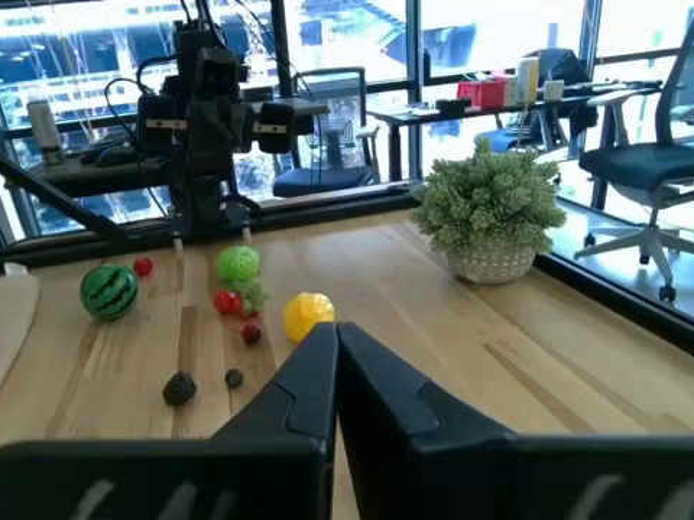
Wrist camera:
> Suppose another picture is butted against this photo's right edge. Is the ball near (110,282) nearer that shared border than the opposite edge? Format: JSON
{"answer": "no"}
> Sorting the image centre and the ball by x ascending, which comes first, the centre or the object? Format: JSON
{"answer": "the object"}
